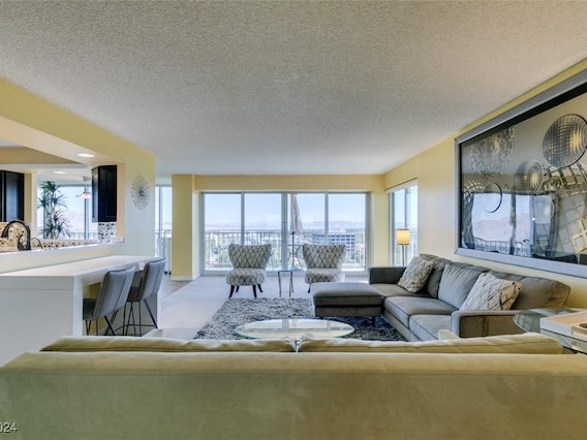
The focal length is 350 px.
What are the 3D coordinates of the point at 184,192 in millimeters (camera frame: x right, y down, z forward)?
(-2413, -606, 7650)

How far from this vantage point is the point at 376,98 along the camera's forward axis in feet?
9.86

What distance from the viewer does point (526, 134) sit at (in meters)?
2.97

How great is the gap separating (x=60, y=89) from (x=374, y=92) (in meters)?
2.52

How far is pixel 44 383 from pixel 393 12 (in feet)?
7.02

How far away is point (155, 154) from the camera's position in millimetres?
5337

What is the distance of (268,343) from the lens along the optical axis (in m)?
1.33

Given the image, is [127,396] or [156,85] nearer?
[127,396]

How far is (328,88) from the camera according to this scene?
2.76 meters

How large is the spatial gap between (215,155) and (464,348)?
15.8ft

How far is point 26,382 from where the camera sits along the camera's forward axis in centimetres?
110

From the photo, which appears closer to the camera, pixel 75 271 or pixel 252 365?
pixel 252 365

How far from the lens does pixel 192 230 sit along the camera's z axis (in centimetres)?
765

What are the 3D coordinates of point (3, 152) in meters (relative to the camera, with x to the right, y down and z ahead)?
(-4.40, -1.03, 5.22)

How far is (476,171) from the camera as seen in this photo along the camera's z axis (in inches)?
148

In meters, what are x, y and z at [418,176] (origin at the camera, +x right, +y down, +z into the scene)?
(2.00, -0.71, 5.61)

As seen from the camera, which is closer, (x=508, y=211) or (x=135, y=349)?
(x=135, y=349)

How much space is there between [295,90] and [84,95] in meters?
1.76

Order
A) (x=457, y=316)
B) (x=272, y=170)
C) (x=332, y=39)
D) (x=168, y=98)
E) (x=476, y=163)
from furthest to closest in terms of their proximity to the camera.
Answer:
(x=272, y=170)
(x=476, y=163)
(x=168, y=98)
(x=457, y=316)
(x=332, y=39)

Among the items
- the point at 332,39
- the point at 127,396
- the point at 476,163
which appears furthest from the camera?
the point at 476,163

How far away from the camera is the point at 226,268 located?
8.26 meters

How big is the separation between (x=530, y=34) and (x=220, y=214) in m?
7.05

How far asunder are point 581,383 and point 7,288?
3334mm
